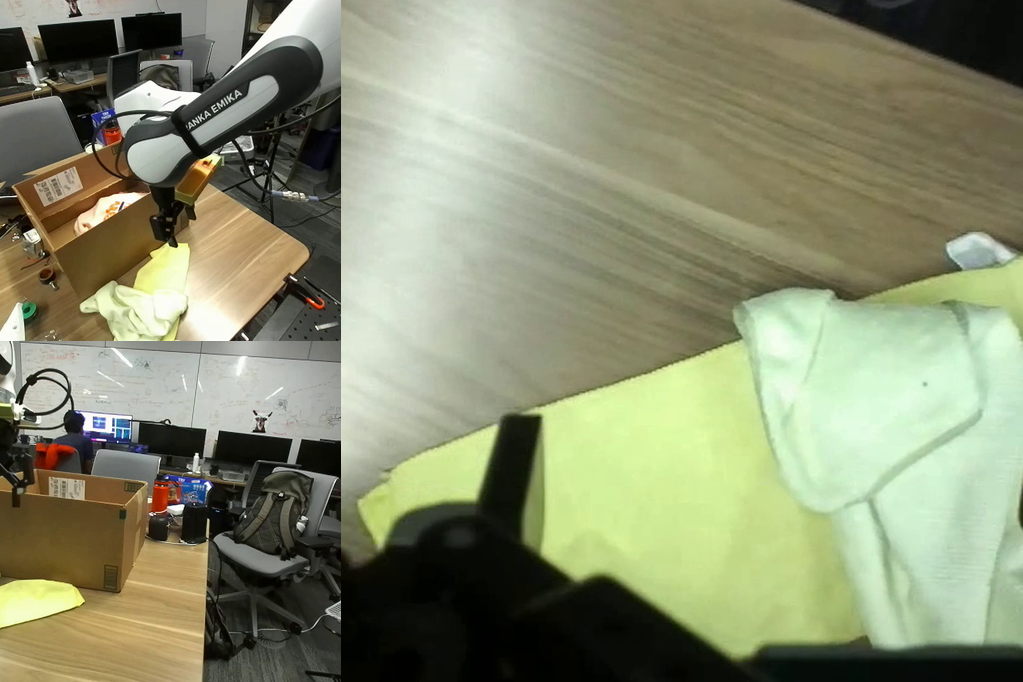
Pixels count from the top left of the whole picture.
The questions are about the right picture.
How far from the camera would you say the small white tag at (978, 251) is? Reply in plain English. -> Depth: 44.2 cm.
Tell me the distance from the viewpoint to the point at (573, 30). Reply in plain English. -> The camera is 43.1 cm from the point at (573, 30).
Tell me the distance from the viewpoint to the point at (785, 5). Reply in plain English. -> The point at (785, 5) sits about 43.3 cm away.
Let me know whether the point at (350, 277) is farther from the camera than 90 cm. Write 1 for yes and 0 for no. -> 0
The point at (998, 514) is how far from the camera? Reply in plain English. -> 40.8 cm, roughly.
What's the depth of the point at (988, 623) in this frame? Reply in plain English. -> It's 41.3 cm away.
